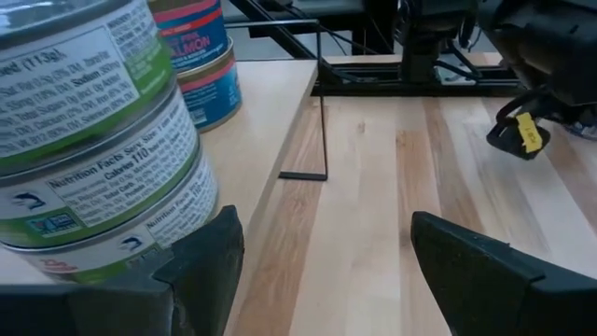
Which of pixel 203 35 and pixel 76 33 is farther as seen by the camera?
pixel 203 35

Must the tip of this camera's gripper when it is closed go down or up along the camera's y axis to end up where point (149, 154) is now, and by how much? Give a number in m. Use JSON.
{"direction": "up", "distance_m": 0.024}

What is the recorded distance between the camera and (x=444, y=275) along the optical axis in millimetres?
87

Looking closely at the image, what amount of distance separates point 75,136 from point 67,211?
26 mm

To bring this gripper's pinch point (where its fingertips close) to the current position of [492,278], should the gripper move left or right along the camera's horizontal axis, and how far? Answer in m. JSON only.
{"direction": "right", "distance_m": 0.032}

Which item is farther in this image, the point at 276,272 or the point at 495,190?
the point at 495,190

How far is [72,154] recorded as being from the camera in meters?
0.086

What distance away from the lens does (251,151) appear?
0.188 metres

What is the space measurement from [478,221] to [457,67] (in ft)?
0.966

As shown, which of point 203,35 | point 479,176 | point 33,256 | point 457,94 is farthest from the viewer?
point 457,94

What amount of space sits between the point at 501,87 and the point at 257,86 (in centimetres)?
40.6

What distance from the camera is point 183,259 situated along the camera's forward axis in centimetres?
6.7

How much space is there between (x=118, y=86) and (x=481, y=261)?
0.359 ft

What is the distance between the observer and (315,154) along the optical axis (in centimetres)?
41.2

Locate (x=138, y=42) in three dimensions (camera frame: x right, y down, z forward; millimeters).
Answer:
(-52, -40, 94)

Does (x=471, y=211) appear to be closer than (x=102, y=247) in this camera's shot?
No

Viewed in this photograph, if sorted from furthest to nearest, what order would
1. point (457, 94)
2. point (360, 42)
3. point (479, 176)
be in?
point (360, 42)
point (457, 94)
point (479, 176)

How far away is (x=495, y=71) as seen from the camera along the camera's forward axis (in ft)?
1.602

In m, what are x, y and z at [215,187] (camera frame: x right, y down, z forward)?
(-0.044, 0.009, 0.154)

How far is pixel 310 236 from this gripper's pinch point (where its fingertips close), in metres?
0.209

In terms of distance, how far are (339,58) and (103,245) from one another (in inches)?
24.34

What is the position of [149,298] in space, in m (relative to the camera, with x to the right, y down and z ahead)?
(-0.026, 0.022, 0.051)

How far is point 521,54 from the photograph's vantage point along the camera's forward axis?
0.260 meters

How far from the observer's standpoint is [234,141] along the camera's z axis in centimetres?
19.8

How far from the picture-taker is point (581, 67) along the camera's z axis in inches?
8.44

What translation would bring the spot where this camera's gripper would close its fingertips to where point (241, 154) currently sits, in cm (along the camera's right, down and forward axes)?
(-4.8, -2.8, 7.8)

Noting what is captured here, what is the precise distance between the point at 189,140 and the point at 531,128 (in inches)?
13.74
